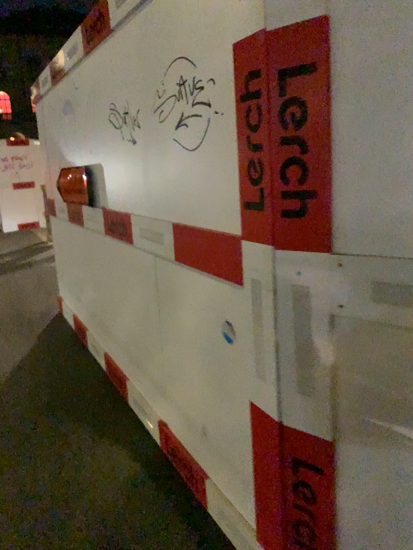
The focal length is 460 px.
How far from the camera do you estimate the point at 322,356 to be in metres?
1.14

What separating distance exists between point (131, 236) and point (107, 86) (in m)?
0.74

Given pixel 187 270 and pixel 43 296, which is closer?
pixel 187 270

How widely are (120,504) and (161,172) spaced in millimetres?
1373

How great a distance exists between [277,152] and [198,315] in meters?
0.77

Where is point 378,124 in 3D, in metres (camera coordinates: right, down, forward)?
(0.36, -0.30, 0.95)

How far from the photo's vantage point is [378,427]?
3.59 feet

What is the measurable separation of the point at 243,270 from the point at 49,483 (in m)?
1.46

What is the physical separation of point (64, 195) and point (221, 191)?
2.48 meters

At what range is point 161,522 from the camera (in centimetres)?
180

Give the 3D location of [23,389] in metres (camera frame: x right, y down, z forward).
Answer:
(-1.18, 0.78, 2.99)

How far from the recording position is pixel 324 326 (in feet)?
3.70

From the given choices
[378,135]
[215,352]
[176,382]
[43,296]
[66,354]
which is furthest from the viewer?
[43,296]

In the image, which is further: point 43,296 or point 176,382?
point 43,296

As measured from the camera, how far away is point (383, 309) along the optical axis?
1.00 metres

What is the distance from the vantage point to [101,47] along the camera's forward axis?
2.25 m

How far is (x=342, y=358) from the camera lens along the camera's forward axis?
3.67 feet

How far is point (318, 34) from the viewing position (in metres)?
0.98

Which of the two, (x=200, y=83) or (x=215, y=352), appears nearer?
(x=200, y=83)

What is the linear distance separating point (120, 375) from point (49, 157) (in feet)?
7.46

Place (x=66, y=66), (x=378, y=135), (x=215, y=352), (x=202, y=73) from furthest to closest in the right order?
(x=66, y=66), (x=215, y=352), (x=202, y=73), (x=378, y=135)

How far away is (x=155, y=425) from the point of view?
2.34m

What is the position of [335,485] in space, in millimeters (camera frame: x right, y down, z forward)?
(346, 578, 1229)
